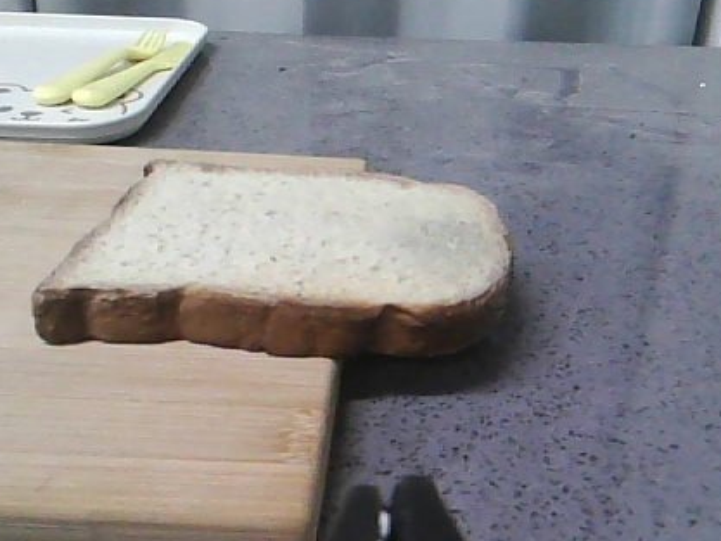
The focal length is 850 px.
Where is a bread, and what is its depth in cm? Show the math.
Pixel: (277, 263)
Opposite edges: (74, 250), (509, 273)
Size in the image = sqrt((509 - 74)**2 + (273 - 250)**2) = 436 px
Real size ~ 13.4 cm
Distance from the camera = focal length * real size / size in the image = 850 * 13.4 / 436 = 26.1 cm
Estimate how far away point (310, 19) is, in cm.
71.1
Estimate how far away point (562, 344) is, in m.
0.287
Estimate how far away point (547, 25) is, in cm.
71.7
